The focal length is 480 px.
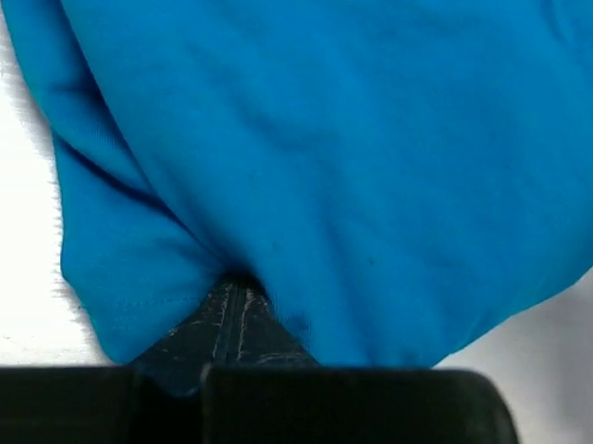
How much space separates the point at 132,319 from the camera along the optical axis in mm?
136

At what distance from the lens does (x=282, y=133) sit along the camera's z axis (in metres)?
0.147

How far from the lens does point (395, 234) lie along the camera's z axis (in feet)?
0.509

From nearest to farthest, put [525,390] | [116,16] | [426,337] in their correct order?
[116,16], [426,337], [525,390]

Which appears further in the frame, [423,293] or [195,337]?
[423,293]

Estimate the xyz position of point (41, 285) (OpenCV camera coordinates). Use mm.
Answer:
(-76, 19, 138)

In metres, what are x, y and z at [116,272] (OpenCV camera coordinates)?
(-0.052, 0.015, 0.136)

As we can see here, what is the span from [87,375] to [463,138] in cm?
16.1

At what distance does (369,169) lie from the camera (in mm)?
158

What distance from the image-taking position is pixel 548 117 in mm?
181

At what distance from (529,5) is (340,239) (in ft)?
0.428

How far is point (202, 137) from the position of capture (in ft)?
0.430

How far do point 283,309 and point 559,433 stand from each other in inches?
6.06

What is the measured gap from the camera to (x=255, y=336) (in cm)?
9.4

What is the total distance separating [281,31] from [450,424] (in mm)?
147

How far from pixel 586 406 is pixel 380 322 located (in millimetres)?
138

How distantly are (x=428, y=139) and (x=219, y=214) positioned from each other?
0.081 m

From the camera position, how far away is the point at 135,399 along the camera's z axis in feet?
0.127

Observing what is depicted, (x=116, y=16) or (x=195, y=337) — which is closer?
(x=195, y=337)

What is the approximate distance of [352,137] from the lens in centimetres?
15.8

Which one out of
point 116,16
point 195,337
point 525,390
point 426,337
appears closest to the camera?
point 195,337

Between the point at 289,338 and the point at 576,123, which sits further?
the point at 576,123

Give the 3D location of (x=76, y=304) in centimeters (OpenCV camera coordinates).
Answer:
(-6.7, 2.5, 14.1)
